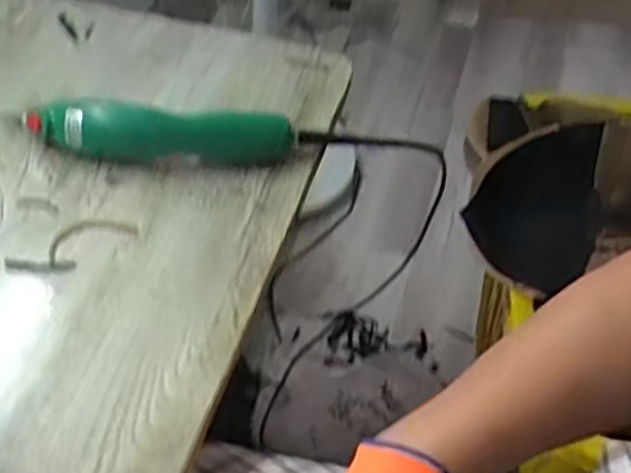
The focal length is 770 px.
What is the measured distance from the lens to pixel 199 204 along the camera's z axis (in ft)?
1.97

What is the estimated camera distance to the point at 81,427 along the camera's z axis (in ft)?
1.49

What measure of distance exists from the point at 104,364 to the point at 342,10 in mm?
1783

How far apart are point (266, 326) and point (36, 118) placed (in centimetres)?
65.8

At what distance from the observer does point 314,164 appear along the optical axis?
640mm

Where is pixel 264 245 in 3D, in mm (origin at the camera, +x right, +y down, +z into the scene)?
(-38, 7, 563)

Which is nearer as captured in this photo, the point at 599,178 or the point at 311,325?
the point at 599,178

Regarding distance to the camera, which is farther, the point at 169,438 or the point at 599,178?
the point at 599,178

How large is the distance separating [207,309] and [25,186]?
198 millimetres

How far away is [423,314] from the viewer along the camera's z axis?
136.9 cm

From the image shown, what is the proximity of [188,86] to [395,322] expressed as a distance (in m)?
0.80

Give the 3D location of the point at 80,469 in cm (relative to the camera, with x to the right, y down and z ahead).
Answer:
(-13.4, 13.4, 43.3)

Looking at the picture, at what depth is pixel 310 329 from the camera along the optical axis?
1177mm

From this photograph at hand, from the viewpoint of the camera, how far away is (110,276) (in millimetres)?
540

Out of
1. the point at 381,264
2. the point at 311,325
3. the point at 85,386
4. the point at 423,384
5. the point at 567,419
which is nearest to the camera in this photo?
the point at 567,419

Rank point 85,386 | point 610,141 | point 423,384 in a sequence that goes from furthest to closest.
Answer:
point 423,384 → point 610,141 → point 85,386

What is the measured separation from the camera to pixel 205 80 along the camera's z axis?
72.2 cm

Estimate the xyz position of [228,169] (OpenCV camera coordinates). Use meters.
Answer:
(-0.072, -0.055, 0.629)

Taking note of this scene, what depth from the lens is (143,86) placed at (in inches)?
28.24

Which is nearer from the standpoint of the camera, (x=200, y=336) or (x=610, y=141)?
(x=200, y=336)

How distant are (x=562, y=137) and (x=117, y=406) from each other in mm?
463

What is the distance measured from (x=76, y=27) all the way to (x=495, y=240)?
1.598 feet

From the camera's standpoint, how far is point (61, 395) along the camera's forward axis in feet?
1.54
